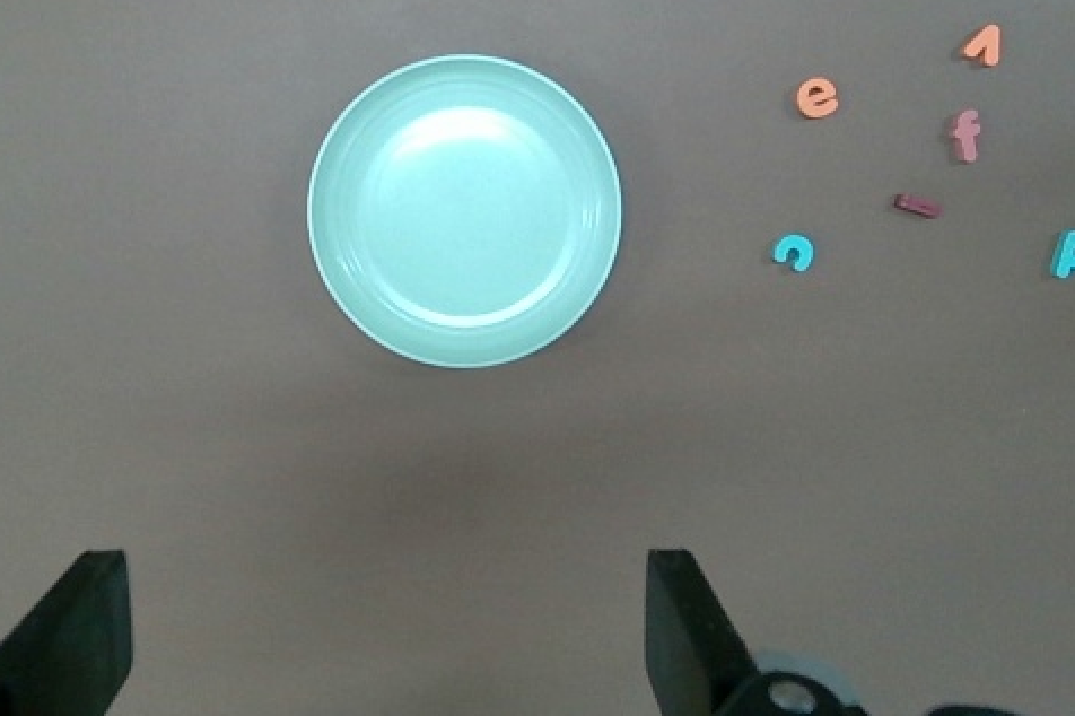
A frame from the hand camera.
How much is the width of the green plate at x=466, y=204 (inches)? 7.7
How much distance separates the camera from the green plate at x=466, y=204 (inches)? 22.4
